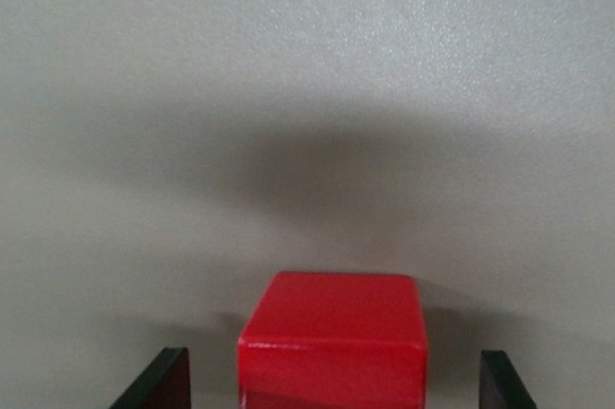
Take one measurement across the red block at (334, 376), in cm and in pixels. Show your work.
Actual size ≈ 4.9 cm
Edges: (239, 376), (426, 376)
Size in the image = 426 − 239 = 187 px
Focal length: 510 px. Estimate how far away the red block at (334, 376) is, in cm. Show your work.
Depth = focal length × actual size / size in the image = 510 × 4.9 / 187 = 13.4 cm
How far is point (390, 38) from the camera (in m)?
0.162
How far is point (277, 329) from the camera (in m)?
0.136
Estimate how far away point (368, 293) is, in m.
0.161
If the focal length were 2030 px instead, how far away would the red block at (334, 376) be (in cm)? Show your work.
Depth = focal length × actual size / size in the image = 2030 × 4.9 / 187 = 53.2 cm
